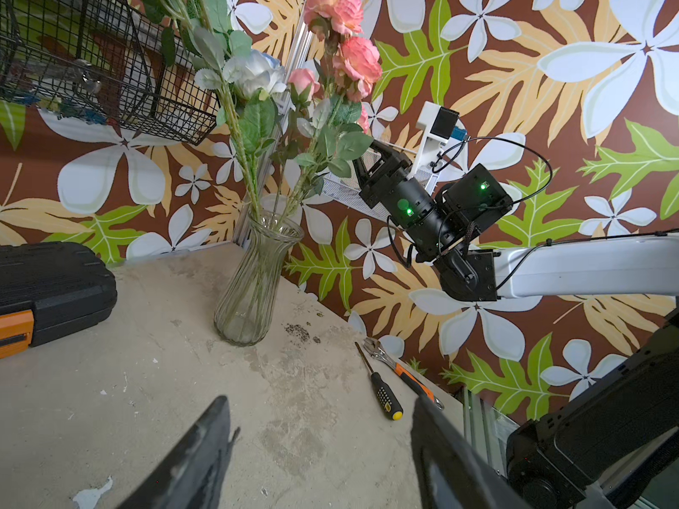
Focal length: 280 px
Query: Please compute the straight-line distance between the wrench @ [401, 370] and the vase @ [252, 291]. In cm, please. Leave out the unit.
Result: 36.9
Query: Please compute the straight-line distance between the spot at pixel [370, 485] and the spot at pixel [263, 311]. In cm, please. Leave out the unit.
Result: 29.1
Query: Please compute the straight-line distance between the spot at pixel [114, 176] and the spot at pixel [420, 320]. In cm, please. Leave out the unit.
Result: 71.2
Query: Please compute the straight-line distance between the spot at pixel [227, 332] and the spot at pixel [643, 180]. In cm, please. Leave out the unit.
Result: 77.8
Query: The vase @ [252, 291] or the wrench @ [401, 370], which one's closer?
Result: vase
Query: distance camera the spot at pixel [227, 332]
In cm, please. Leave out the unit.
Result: 49.4
